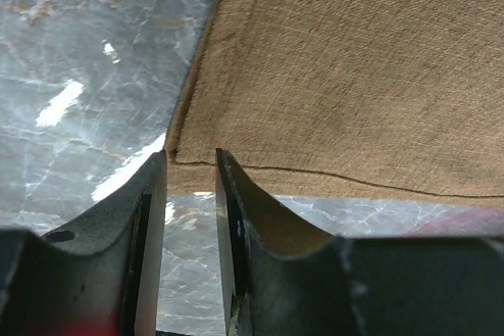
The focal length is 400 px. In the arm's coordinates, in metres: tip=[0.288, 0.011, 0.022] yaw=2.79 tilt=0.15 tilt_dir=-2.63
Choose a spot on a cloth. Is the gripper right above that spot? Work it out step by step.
Cloth: at (353, 73)
Where the gripper would land: (186, 132)
Gap right in the image ~ 0.062 m
Gap up in the image ~ 0.027 m
Image right, in the arm's axes = (cos(yaw), sin(yaw)) = (cos(2.79), sin(2.79)) = (-0.939, 0.344)
Image up, in the arm's axes = (-sin(yaw), cos(yaw)) = (-0.344, -0.939)
Move = gap right * image right + gap up * image up = 0.062 * (-0.939, 0.344) + 0.027 * (-0.344, -0.939) = (-0.068, -0.004) m
Goal = tip + move = (0.288, 0.011) + (-0.068, -0.004) = (0.220, 0.007) m
Length of the move = sqrt((-0.068)**2 + (-0.004)**2) = 0.068 m
Lined up (within 0.02 m)? 0.068 >= 0.02, so no
